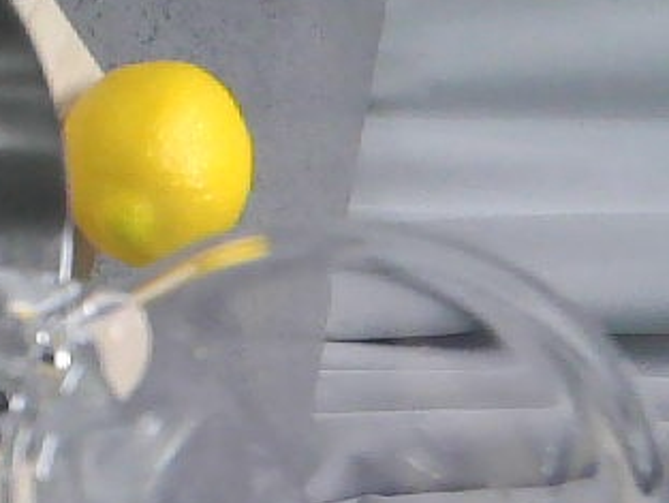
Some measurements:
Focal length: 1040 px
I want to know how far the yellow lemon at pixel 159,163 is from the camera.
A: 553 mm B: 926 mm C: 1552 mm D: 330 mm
D: 330 mm
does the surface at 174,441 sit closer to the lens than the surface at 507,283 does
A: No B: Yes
B: Yes
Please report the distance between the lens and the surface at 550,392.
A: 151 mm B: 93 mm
A: 151 mm
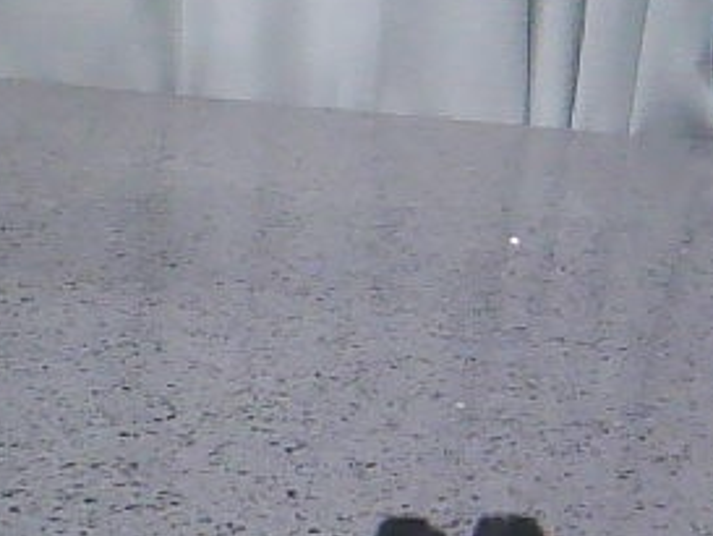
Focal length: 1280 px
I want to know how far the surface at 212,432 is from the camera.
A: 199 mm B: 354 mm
B: 354 mm
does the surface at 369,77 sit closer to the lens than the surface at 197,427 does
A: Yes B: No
B: No
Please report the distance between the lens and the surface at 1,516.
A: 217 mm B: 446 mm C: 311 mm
C: 311 mm
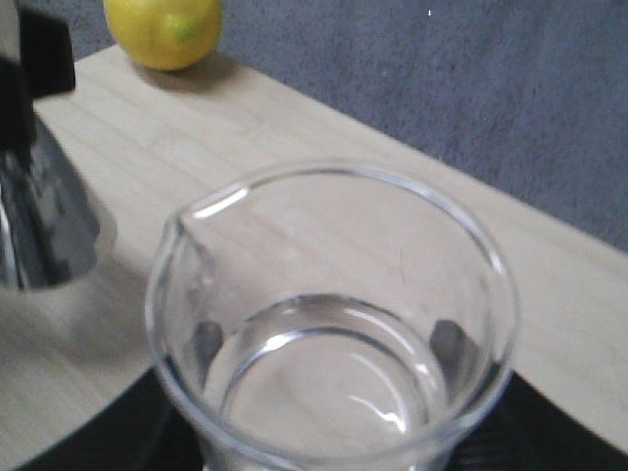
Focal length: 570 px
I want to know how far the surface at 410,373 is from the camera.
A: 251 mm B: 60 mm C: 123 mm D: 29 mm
C: 123 mm
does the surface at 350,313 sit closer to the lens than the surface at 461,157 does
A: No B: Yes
B: Yes
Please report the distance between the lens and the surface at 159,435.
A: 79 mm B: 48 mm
A: 79 mm
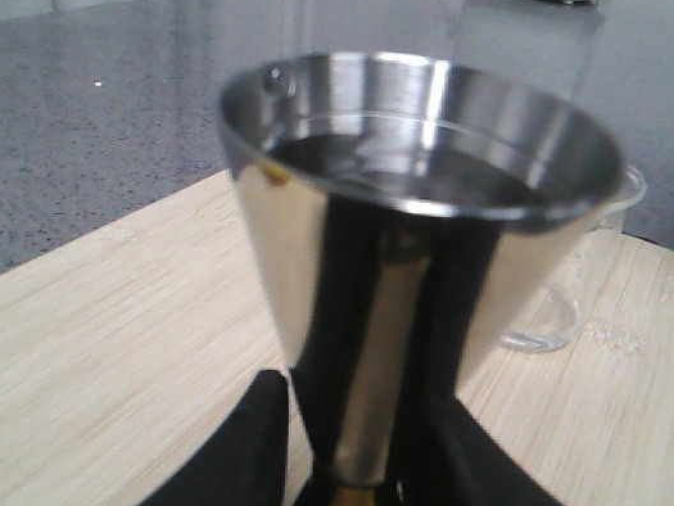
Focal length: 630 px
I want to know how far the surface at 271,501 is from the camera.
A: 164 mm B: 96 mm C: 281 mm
B: 96 mm
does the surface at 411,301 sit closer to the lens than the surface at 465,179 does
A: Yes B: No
A: Yes
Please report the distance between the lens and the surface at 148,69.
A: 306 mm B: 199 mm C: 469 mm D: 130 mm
C: 469 mm
